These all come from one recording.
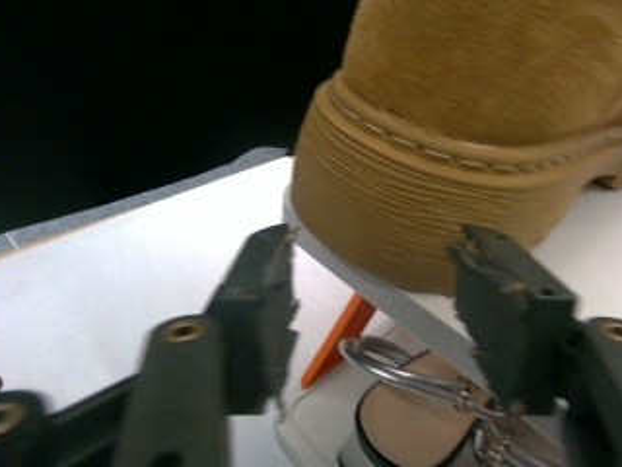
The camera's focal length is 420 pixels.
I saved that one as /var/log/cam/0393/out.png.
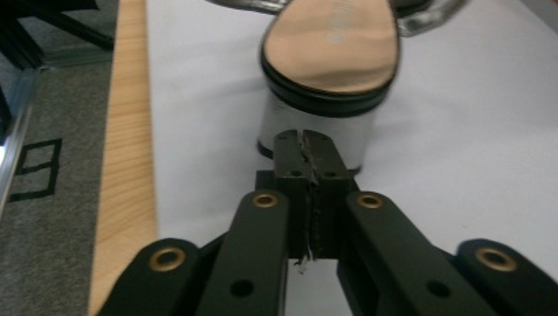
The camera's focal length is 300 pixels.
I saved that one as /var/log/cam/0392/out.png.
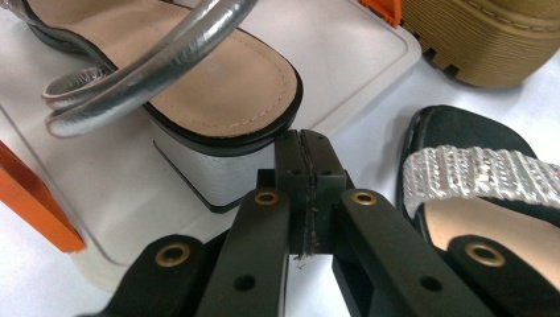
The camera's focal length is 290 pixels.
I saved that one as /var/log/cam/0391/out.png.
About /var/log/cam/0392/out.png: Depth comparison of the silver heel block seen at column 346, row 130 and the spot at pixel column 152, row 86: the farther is the spot at pixel column 152, row 86.
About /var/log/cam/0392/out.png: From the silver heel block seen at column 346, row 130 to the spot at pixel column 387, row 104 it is 7.3 centimetres.
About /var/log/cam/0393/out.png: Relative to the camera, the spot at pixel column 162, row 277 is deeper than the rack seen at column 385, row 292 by 23.7 centimetres.
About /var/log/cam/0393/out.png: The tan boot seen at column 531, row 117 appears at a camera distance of 10.3 centimetres.
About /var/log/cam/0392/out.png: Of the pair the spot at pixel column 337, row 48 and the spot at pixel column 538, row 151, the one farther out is the spot at pixel column 538, row 151.
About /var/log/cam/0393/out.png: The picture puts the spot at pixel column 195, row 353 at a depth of 6.6 centimetres.
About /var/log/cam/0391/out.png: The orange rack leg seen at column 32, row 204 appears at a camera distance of 9.8 centimetres.
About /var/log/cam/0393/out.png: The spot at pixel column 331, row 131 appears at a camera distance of 12.2 centimetres.
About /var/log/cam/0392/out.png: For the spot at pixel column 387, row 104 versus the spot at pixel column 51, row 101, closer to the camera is the spot at pixel column 387, row 104.
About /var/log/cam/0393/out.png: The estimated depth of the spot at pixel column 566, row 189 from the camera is 12.6 centimetres.
